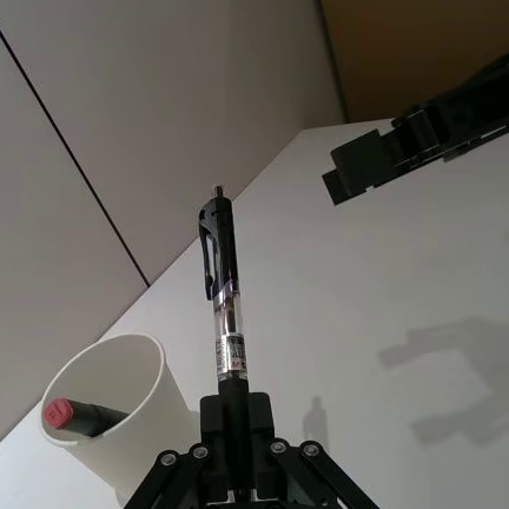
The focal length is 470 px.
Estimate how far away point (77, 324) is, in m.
0.509
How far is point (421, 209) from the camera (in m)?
0.526
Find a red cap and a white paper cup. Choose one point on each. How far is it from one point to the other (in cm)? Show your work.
Red cap: at (60, 411), depth ≈ 23.2 cm
White paper cup: at (123, 374), depth ≈ 32.5 cm
Difference across the image ≈ 1.5 cm
Depth difference = 32.5 − 23.2 = 9.3 cm
Distance = √(difference across the image² + depth difference²) = √(1.5² + 9.3²) = 9.4 cm
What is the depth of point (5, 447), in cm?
43.7
